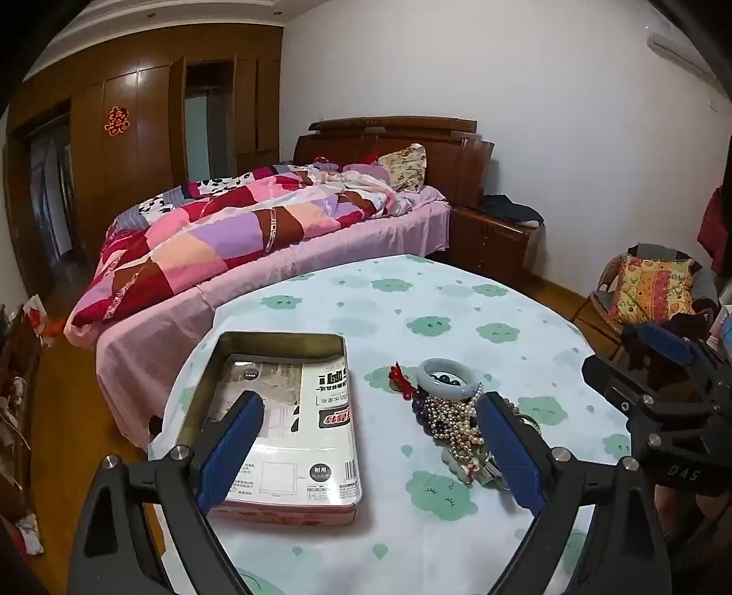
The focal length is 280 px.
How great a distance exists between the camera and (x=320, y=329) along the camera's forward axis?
1.277 ft

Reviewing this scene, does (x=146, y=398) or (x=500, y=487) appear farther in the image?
(x=146, y=398)

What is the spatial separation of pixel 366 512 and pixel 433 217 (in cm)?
156.7

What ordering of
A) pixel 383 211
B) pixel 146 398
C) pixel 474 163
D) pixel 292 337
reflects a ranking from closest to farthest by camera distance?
pixel 292 337, pixel 146 398, pixel 383 211, pixel 474 163

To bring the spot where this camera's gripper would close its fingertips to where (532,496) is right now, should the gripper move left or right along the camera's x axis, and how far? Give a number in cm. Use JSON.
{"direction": "right", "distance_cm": 4.7}

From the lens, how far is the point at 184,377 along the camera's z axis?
31.9 cm

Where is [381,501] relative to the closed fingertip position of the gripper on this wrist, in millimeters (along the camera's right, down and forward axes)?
(11, 121, 69)

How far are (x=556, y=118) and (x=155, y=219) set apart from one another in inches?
95.56

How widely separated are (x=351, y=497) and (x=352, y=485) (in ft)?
0.039

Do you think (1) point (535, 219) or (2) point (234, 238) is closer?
(2) point (234, 238)

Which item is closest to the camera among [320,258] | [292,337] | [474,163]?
[292,337]

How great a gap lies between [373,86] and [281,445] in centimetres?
270.6

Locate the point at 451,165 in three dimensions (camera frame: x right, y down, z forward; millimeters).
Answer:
(539, -982, 1600)

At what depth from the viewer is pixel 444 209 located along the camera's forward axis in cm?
160.4

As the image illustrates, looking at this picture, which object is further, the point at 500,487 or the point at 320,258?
the point at 320,258

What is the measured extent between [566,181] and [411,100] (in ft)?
4.367

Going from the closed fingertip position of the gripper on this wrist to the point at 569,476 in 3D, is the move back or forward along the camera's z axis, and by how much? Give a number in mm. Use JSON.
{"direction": "back", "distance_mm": 76}

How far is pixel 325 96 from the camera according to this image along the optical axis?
7.346ft

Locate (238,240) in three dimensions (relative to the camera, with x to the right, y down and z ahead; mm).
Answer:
(-446, -258, 862)

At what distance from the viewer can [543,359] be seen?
0.340 meters

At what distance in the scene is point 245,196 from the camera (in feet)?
3.634

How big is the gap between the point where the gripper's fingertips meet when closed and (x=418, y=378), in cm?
17.3

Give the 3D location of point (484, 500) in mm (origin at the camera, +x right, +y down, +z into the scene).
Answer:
(102, 162, 194)

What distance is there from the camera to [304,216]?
108.3 centimetres

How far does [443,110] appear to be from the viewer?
164.0 cm

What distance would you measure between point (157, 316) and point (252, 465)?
0.681 m

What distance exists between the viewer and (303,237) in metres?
1.051
